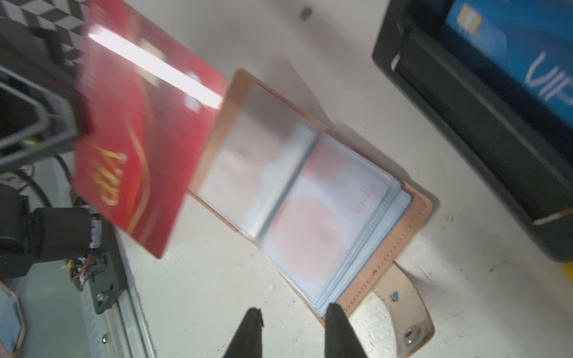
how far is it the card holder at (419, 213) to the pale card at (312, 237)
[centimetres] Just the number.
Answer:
6.5
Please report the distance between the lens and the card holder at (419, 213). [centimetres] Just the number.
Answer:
15.3
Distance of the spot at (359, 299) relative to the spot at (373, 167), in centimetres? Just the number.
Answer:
7.6
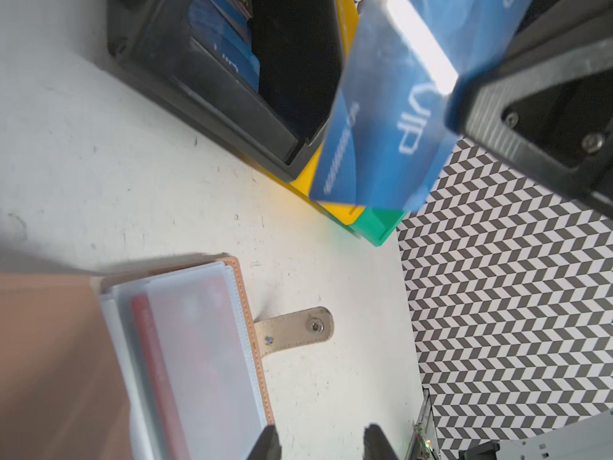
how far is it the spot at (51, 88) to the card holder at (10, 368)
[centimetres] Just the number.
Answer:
9.1
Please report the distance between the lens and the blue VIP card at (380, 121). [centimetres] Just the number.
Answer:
10.4
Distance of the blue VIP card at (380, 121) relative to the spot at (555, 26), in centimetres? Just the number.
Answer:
7.4
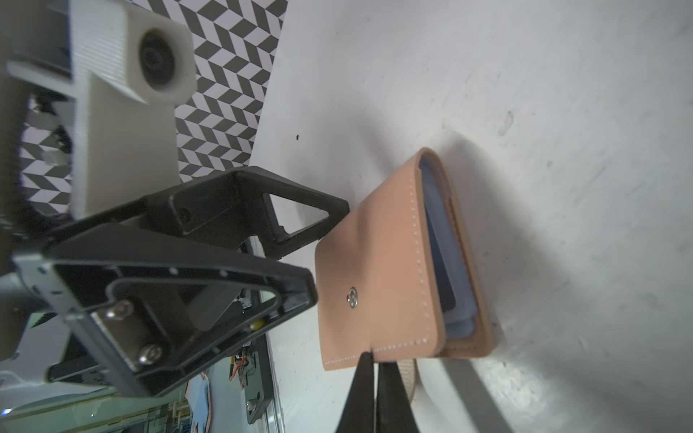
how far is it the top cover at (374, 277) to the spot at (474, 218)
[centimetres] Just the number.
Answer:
4.4
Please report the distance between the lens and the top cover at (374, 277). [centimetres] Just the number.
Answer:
10.0
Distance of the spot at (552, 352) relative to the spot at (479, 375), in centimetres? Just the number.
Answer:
2.9
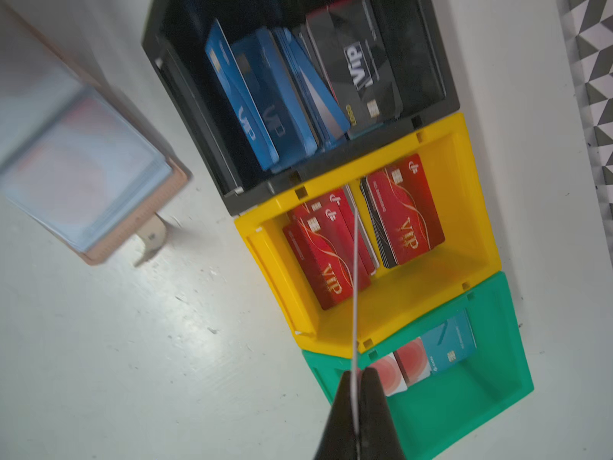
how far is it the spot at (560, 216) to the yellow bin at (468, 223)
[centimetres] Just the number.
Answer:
20.7
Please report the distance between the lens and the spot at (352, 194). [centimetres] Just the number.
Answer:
24.6
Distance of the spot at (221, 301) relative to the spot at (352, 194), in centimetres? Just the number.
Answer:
15.9
